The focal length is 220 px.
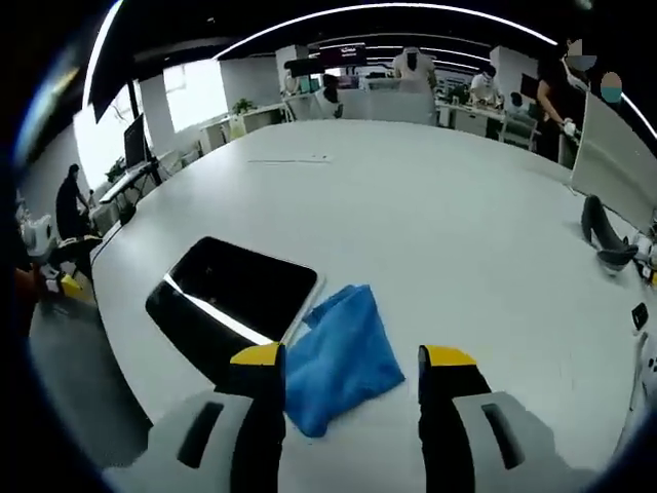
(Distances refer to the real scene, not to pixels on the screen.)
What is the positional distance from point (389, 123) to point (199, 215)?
0.874 m

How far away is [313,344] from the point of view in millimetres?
161

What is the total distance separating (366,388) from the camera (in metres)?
0.134

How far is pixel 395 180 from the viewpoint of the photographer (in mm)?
401

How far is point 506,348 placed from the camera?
0.146m

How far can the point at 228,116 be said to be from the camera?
12.465ft

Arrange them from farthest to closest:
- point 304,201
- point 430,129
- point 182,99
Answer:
point 182,99 → point 430,129 → point 304,201

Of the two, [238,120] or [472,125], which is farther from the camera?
[238,120]

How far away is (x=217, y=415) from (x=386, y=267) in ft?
0.709

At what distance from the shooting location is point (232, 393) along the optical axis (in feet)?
0.190

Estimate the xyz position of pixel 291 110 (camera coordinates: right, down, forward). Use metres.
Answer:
(-0.505, -1.470, 1.893)

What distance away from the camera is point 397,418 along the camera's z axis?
4.89 inches

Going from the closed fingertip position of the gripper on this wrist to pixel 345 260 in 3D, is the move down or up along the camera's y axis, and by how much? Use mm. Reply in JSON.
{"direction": "up", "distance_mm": 43}

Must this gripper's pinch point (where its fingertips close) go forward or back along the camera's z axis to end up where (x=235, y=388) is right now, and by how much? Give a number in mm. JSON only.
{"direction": "back", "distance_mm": 66}

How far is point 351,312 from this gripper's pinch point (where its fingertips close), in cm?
4.5

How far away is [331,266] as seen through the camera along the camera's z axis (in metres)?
0.246

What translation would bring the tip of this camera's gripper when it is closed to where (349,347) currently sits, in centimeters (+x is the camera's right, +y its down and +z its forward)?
(-0.3, 1.8, 2.3)

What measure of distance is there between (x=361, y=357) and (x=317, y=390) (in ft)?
0.139

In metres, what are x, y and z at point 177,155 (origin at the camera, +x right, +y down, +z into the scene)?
(-3.498, -2.041, 3.362)

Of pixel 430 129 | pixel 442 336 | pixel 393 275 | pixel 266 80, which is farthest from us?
pixel 266 80

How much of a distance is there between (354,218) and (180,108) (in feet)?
17.259

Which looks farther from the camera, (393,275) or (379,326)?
(393,275)

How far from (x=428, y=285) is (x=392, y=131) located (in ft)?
2.357

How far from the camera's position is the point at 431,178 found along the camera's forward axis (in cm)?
40.4

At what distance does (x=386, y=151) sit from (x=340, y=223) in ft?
1.155

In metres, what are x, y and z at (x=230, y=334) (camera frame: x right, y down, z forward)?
(-0.106, 0.082, 0.180)

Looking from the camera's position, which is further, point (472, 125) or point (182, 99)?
point (182, 99)
